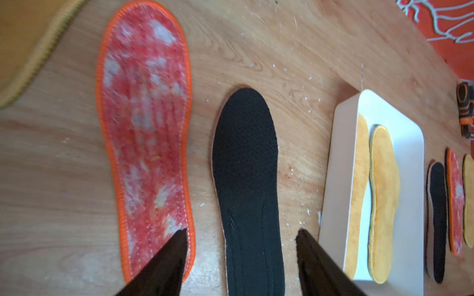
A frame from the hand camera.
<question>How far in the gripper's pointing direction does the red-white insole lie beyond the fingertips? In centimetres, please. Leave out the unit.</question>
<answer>7.1</answer>
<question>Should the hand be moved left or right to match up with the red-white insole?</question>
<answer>left</answer>
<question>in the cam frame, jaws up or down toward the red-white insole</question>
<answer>up</answer>
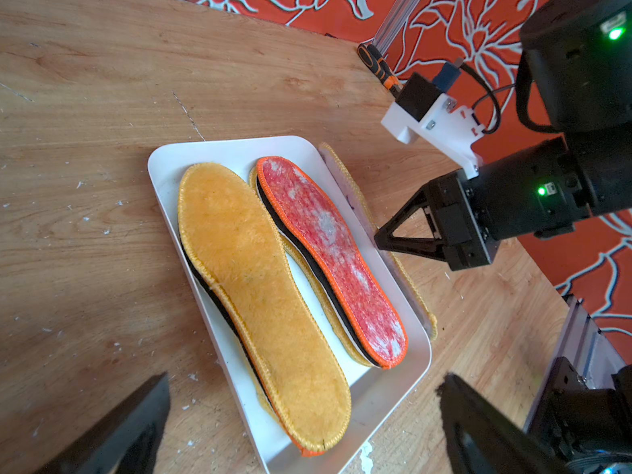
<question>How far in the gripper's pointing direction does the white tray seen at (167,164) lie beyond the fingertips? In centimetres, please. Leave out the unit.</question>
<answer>17.8</answer>
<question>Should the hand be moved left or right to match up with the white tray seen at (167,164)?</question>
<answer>left</answer>
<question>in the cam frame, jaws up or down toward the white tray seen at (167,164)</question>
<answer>up</answer>
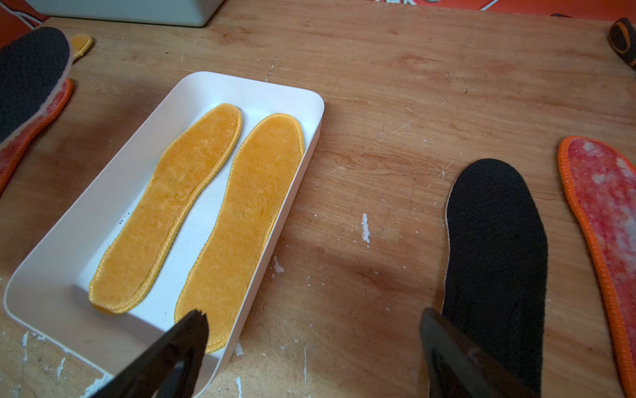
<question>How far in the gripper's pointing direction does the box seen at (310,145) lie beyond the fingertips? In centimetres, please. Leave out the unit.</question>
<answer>16.0</answer>
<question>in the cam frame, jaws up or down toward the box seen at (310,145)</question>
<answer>up</answer>
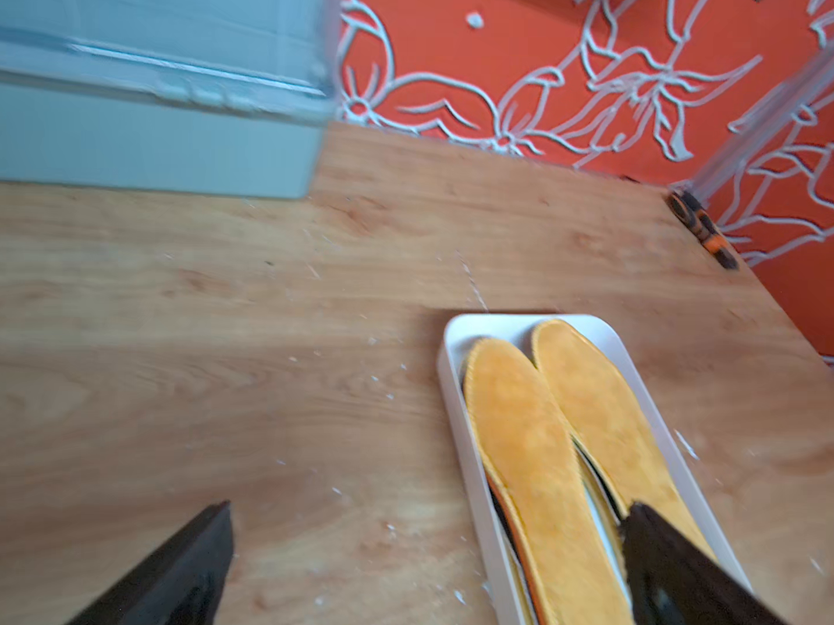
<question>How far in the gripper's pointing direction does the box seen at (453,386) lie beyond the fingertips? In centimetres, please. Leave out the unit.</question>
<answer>17.1</answer>
